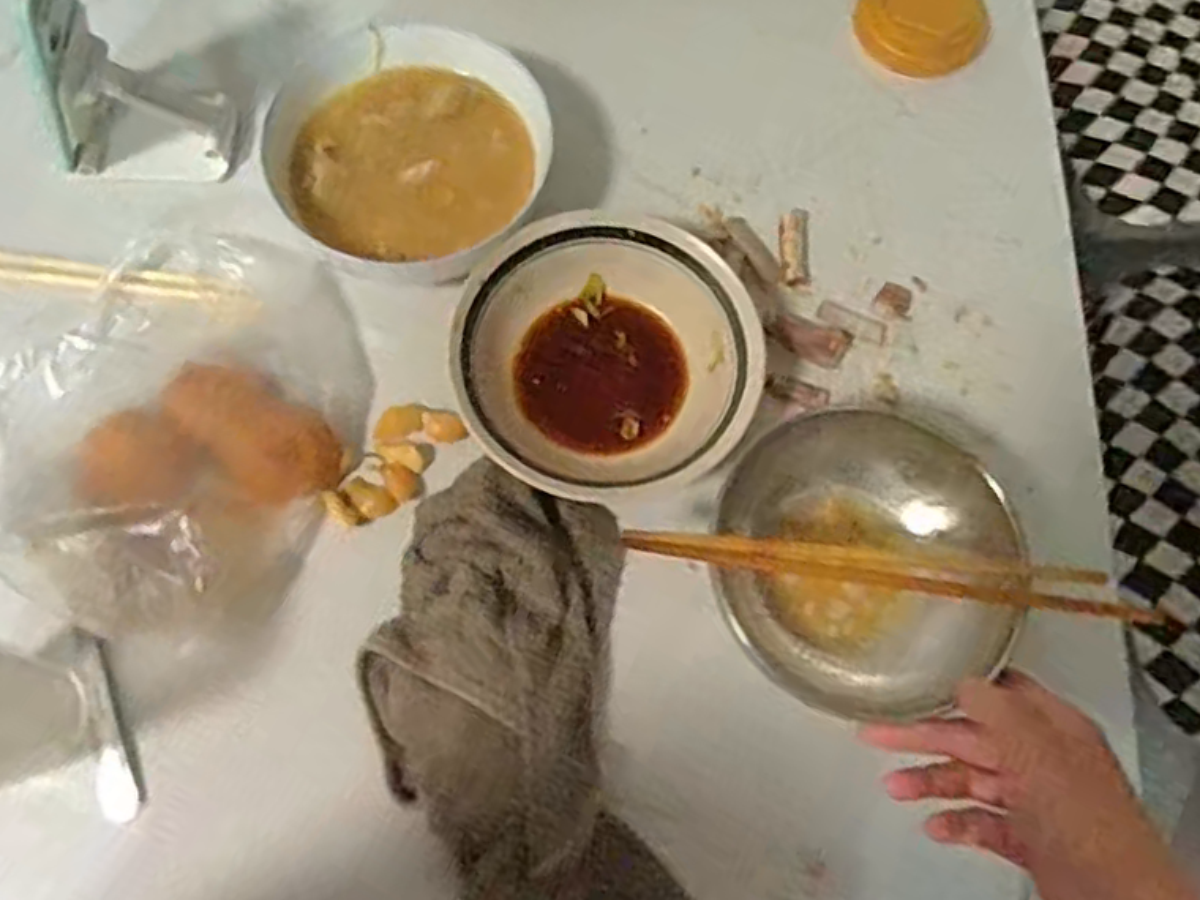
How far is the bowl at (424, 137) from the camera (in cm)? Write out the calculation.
Edge pixels: (260, 153), (553, 153)
Real span: about 18.6 cm
Span in the image = 553 - 260 = 293 px
Focal length: about 920 px
Distance from the camera = focal length * real span / span in the image = 920 * 18.6 / 293 = 58.4 cm
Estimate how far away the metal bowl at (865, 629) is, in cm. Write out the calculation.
Edge pixels: (714, 531), (1023, 533)
Real span: about 16.2 cm
Span in the image = sqrt((1023 - 714)^2 + (533 - 531)^2) = 309 px
Distance from the camera = focal length * real span / span in the image = 920 * 16.2 / 309 = 48.2 cm
